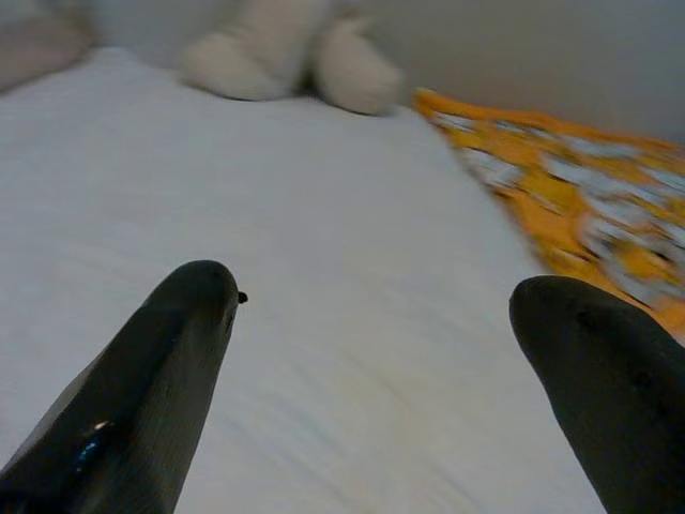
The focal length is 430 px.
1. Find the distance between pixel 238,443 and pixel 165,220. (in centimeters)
29.4 cm
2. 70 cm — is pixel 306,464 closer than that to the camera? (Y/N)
Y
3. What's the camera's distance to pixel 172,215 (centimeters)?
50.4 cm
